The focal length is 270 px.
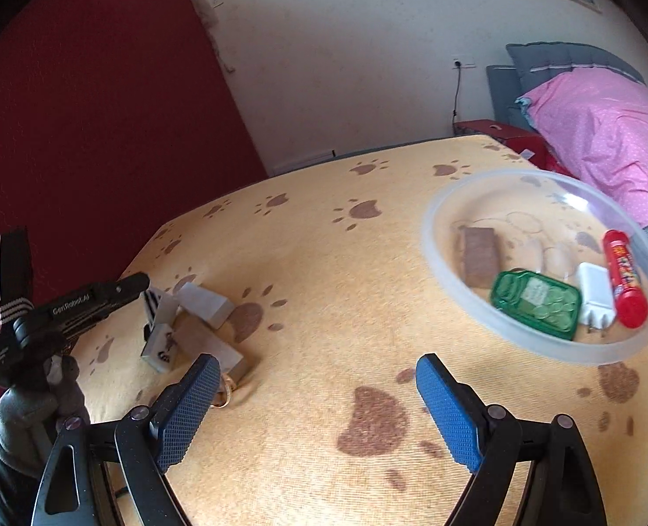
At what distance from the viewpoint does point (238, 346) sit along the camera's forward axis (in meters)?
0.205

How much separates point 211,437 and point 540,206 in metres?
0.365

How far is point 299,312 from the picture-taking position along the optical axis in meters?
0.214

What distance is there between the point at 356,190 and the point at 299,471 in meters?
0.322

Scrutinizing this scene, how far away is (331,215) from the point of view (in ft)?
1.048

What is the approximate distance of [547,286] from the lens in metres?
0.129

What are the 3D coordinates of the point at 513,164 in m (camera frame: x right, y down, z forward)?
(0.274, -0.149, 0.305)

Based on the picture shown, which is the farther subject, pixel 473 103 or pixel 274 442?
pixel 473 103

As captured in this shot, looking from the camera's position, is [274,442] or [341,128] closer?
[274,442]

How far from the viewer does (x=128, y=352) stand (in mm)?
244

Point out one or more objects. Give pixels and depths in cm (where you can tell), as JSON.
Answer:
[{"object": "red tube", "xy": [625, 277]}, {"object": "white plug", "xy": [596, 295]}, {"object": "green box", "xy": [535, 304], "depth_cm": 12.6}]

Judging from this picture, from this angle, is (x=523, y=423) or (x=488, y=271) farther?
(x=488, y=271)

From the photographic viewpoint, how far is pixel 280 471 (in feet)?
0.386

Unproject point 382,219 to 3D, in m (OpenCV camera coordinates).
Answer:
(0.061, -0.046, 0.280)

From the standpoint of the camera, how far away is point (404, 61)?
1176 mm

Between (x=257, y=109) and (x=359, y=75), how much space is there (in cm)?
62.9

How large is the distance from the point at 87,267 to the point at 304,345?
49.7 centimetres

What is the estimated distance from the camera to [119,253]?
0.474 meters
